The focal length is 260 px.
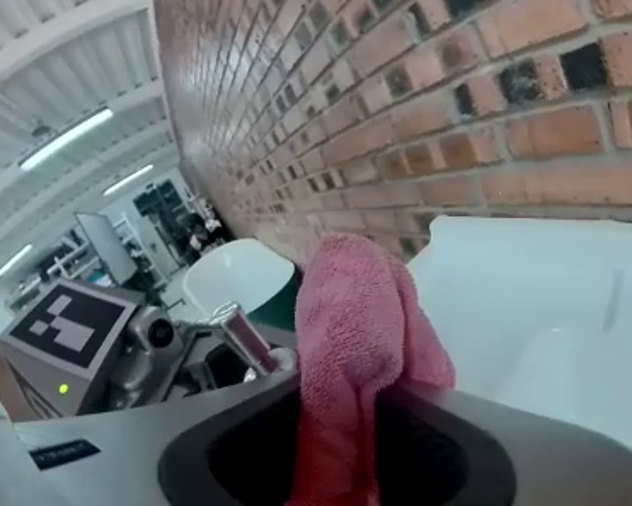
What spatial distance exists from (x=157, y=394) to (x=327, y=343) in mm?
114

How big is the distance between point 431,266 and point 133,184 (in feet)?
15.340

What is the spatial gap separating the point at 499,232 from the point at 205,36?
47.07 inches

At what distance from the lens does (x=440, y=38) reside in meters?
0.242

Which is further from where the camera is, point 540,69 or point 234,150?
point 234,150

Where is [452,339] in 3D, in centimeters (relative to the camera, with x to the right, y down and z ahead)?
(15.8, 10.4, 26.9)

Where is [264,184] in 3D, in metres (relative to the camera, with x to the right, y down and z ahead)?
(-0.242, -0.317, 1.180)

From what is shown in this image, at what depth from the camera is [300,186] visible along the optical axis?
85.2 centimetres

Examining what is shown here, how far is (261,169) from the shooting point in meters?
1.094

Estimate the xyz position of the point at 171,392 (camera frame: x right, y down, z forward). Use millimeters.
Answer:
(-86, 82, 134)

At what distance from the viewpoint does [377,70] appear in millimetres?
351

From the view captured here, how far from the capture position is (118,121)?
2.918 m

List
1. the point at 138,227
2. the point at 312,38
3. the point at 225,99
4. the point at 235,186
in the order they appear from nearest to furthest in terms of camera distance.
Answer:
the point at 312,38 → the point at 225,99 → the point at 235,186 → the point at 138,227

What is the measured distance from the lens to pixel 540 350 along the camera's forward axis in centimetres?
19.3

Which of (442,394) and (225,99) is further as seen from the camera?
(225,99)

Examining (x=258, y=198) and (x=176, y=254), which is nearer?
(x=258, y=198)

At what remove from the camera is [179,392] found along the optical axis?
0.445 feet

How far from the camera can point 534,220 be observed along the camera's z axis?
27.2 cm

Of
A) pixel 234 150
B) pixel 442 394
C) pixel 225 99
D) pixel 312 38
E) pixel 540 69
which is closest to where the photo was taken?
pixel 442 394

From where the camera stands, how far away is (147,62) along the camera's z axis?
229.4 cm

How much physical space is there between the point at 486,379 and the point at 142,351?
0.950 feet

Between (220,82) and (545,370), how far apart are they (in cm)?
127.2

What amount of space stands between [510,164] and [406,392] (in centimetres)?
33.0
